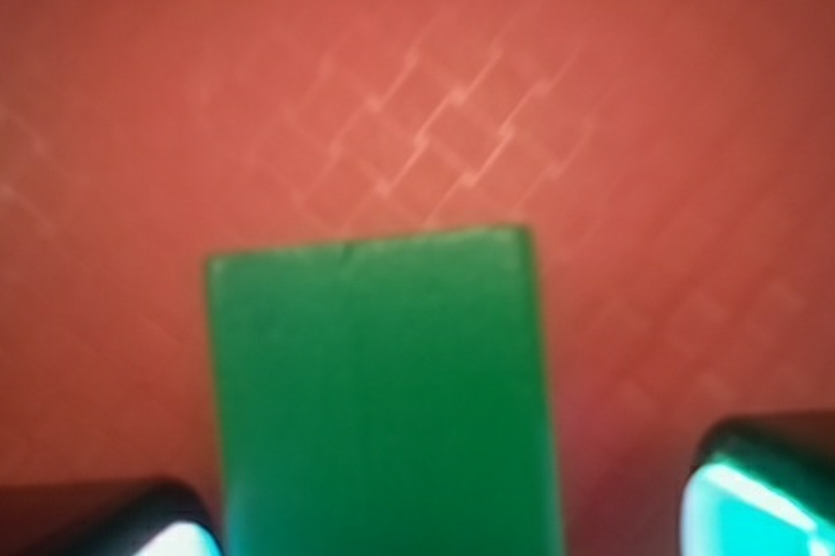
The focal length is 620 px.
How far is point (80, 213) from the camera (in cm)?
8.1
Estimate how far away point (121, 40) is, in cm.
8.2
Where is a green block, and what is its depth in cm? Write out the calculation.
Pixel: (394, 543)
Opposite edges: (227, 508), (555, 478)
Size in pixels = √((555 − 227)² + (508 − 478)²) = 329 px
Real size ≈ 2.9 cm
Depth = focal length × real size / size in pixels = 620 × 2.9 / 329 = 5.5 cm
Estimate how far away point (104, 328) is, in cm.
8.1
